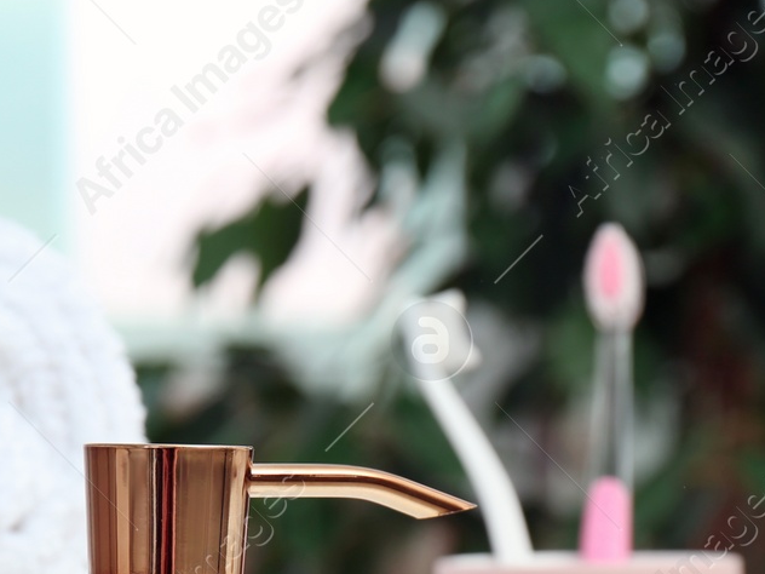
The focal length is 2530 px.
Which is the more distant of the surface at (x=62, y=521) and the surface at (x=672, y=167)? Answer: the surface at (x=672, y=167)
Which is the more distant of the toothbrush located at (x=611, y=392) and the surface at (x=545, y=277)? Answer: the surface at (x=545, y=277)
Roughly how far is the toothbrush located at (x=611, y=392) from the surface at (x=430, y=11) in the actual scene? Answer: about 13.3 inches
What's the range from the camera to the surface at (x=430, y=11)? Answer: about 38.2 inches
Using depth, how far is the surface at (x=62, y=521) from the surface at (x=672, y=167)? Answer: about 16.7 inches
